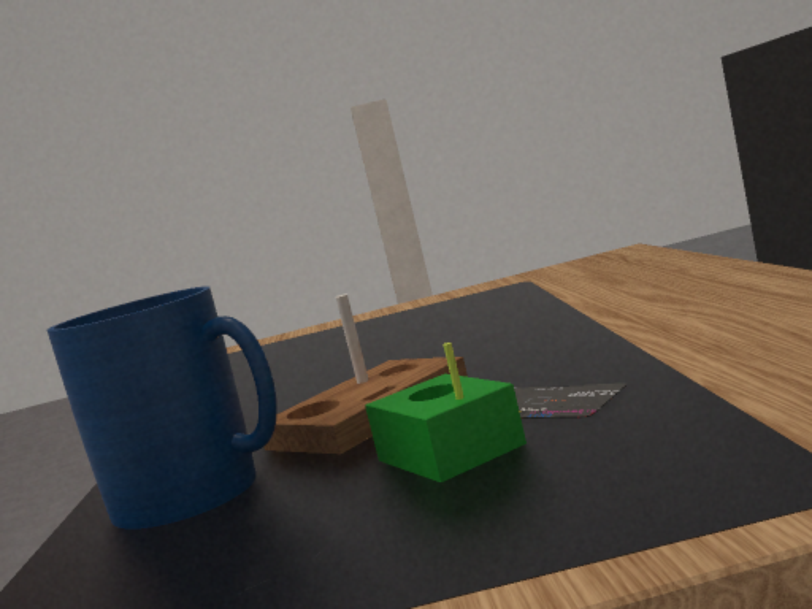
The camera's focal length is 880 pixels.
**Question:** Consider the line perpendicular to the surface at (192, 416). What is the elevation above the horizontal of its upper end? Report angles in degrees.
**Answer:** Roughly 1°

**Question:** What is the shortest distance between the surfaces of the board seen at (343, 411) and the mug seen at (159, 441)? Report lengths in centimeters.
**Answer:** Roughly 2.4 cm

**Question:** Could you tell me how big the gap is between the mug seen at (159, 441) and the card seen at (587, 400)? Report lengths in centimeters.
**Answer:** Roughly 11.2 cm

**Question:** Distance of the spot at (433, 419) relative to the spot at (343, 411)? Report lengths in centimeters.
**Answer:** Roughly 12.0 cm

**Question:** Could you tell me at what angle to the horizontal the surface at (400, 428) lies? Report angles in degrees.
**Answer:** Roughly 90°

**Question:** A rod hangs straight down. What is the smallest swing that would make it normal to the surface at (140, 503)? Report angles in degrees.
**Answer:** Roughly 87°

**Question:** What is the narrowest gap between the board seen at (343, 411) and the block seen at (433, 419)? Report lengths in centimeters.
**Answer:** Roughly 3.7 cm

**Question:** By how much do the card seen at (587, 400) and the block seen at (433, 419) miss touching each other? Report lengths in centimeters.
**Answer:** Roughly 1.2 cm

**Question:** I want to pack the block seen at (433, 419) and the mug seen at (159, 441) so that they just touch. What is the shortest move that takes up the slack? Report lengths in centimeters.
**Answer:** Roughly 4.7 cm

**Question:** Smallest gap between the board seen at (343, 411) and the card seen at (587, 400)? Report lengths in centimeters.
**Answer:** Roughly 4.1 cm

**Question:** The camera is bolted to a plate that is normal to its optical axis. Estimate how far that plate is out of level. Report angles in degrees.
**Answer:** Roughly 82°

